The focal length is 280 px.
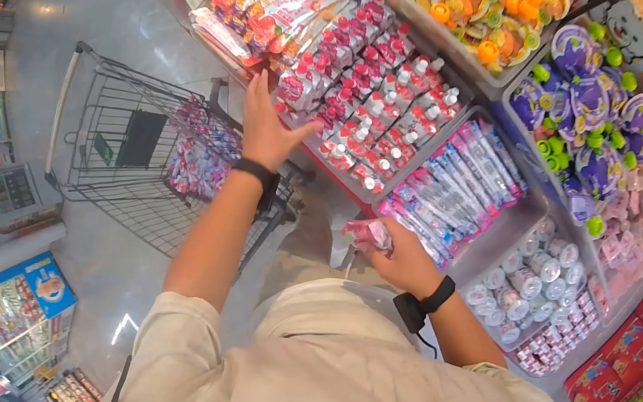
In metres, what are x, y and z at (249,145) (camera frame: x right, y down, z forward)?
(-0.113, -0.086, 0.428)

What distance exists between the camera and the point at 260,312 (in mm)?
589

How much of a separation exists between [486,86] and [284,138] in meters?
0.410

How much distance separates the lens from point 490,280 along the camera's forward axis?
0.542 metres

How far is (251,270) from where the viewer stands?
4.931 ft

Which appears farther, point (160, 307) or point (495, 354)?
point (495, 354)

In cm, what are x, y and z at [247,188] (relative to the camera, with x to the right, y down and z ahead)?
(-10.8, -1.7, 40.5)

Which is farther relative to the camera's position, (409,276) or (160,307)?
(409,276)

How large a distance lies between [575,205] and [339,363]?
44.3cm

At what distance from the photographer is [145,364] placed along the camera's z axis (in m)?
0.193

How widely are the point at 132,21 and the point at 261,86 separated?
181.1 cm

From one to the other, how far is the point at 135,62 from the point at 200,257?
1653mm

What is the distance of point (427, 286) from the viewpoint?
0.392 meters

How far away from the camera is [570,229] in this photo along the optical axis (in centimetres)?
47.1

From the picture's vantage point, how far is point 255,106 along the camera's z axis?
42.3 cm

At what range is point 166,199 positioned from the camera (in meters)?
1.015

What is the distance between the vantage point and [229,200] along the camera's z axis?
1.267 feet

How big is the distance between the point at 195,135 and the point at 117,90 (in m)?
0.350

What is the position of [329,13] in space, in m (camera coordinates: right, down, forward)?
(0.015, -0.358, 0.457)

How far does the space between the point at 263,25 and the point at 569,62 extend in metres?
0.554
